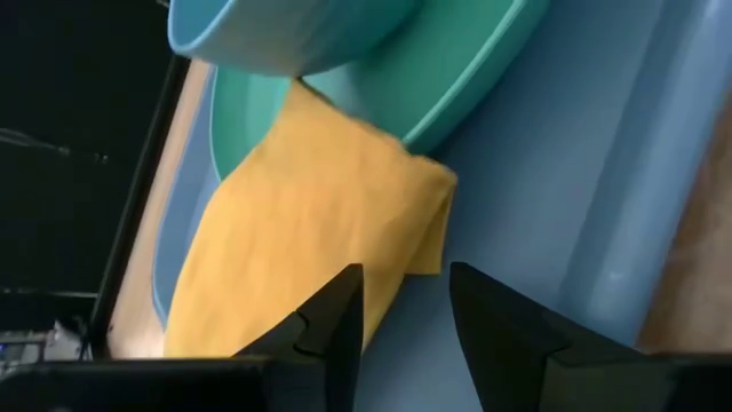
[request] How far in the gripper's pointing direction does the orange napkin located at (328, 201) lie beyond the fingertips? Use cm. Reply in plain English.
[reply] The orange napkin located at (328, 201) is 2.4cm ahead.
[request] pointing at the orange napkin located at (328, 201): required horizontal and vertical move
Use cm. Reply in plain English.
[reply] 2.4cm to the left and 1.5cm up should do it.
